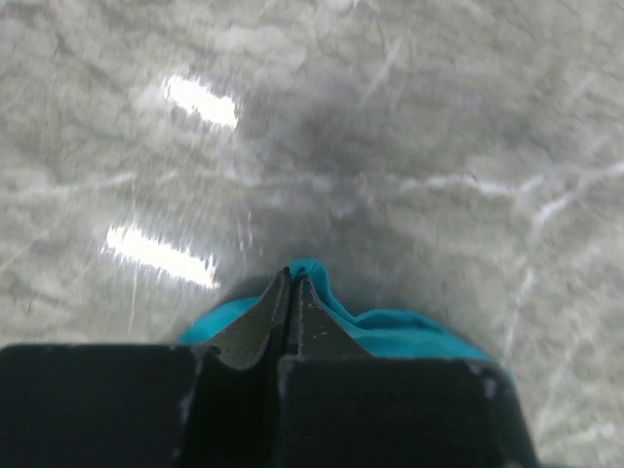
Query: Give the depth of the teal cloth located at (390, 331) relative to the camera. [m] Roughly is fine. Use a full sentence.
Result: Measured from the camera, the teal cloth located at (390, 331) is 0.16 m away.
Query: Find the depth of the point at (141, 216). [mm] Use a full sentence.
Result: The point at (141, 216) appears at a camera distance of 150 mm.
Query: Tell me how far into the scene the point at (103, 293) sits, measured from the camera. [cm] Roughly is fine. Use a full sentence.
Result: The distance between the lens and the point at (103, 293) is 16 cm.
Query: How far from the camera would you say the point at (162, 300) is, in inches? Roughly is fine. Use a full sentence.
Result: The estimated depth of the point at (162, 300) from the camera is 6 in.
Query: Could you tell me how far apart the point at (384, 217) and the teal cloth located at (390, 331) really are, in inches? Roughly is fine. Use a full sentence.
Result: distance from the point at (384, 217) to the teal cloth located at (390, 331) is roughly 2 in
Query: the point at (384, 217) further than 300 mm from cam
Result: No.
